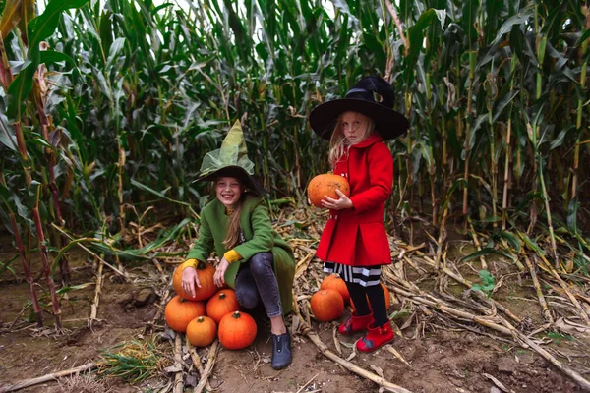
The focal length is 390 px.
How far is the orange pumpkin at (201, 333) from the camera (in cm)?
236.1
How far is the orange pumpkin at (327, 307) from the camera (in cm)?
257.2
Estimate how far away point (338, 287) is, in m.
2.730
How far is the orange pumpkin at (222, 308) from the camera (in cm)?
246.3
